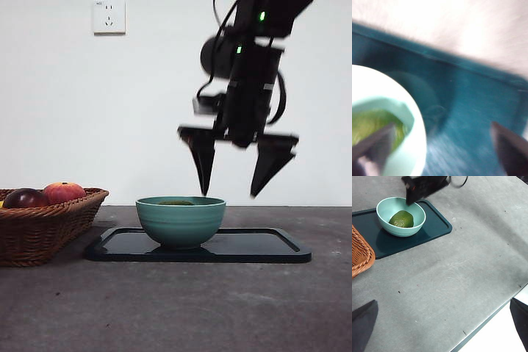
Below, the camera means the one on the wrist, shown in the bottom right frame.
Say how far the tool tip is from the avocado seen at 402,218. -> roughly 378 millimeters
